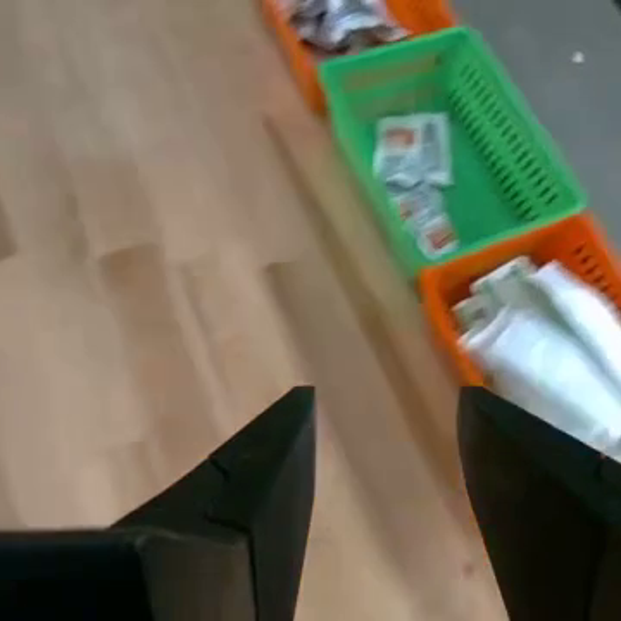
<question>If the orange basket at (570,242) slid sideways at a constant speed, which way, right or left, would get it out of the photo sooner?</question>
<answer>Right</answer>
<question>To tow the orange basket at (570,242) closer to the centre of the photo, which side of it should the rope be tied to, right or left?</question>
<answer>Left</answer>
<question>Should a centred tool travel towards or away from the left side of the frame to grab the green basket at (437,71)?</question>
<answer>Away from</answer>
